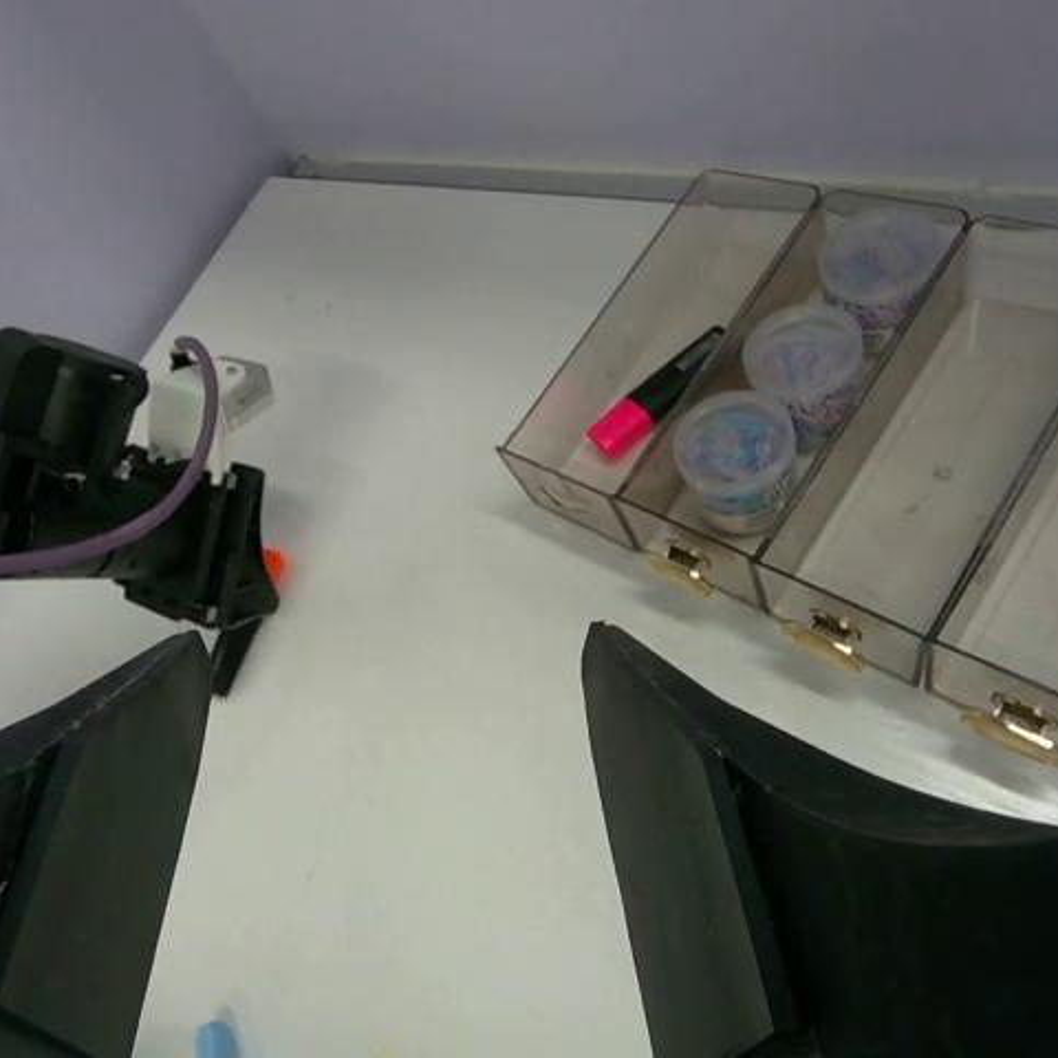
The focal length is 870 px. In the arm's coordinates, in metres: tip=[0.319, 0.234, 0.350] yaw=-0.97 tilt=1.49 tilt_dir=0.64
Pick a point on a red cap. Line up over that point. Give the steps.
Red cap: pixel (624, 424)
Going straight down, the gripper lands at: (718, 944)
Gap right in the picture ≈ 0.005 m, after correcting for the viewing angle (in raw pixels, the point is left of the landing spot)
Gap up in the picture ≈ 0.283 m
Picture right, in the arm's axes = (cos(yaw), sin(yaw)) = (cos(-0.97), sin(-0.97)) = (0.565, -0.825)
Picture up, in the arm's axes = (-sin(yaw), cos(yaw)) = (0.825, 0.565)
Move = gap right × picture right + gap up × picture up = 0.005 × (0.565, -0.825) + 0.283 × (0.825, 0.565) = (0.236, 0.156) m
Goal = tip + move = (0.319, 0.234) + (0.236, 0.156) = (0.555, 0.390) m
Distance to move = √(0.236² + 0.156²) = 0.283 m
Lined up to begin with (within 0.02 m)? 0.283 ≥ 0.02, so no
